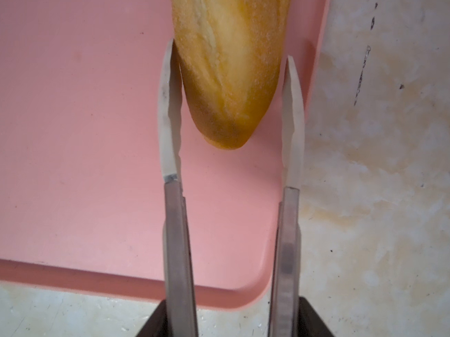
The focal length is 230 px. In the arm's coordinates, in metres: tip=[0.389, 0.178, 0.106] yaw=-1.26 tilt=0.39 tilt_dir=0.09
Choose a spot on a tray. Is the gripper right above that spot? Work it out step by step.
Tray: pixel (38, 123)
Going straight down, the gripper lands at: (217, 240)
Offset right in the image ≈ -0.124 m
Offset up in the image ≈ 0.084 m
Image right, in the arm's axes = (cos(yaw), sin(yaw)) = (cos(-1.26), sin(-1.26)) = (0.306, -0.952)
Image up, in the arm's axes = (-sin(yaw), cos(yaw)) = (0.952, 0.306)
Move = offset right * image right + offset up * image up = -0.124 * (0.306, -0.952) + 0.084 * (0.952, 0.306) = (0.042, 0.144) m
Goal = tip + move = (0.389, 0.178) + (0.042, 0.144) = (0.431, 0.322) m
Length of the move = sqrt(0.042^2 + 0.144^2) = 0.150 m
Lined up (within 0.02 m)? 0.150 >= 0.02, so no
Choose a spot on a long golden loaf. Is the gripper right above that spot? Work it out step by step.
Long golden loaf: pixel (228, 51)
Going straight down, the gripper lands at: (217, 240)
Offset right in the image ≈ 0.002 m
Offset up in the image ≈ 0.101 m
Image right, in the arm's axes = (cos(yaw), sin(yaw)) = (cos(-1.26), sin(-1.26)) = (0.306, -0.952)
Image up, in the arm's axes = (-sin(yaw), cos(yaw)) = (0.952, 0.306)
Move = offset right * image right + offset up * image up = 0.002 * (0.306, -0.952) + 0.101 * (0.952, 0.306) = (0.097, 0.029) m
Goal = tip + move = (0.389, 0.178) + (0.097, 0.029) = (0.486, 0.207) m
Length of the move = sqrt(0.097^2 + 0.029^2) = 0.101 m
Lined up (within 0.02 m)? 0.101 >= 0.02, so no
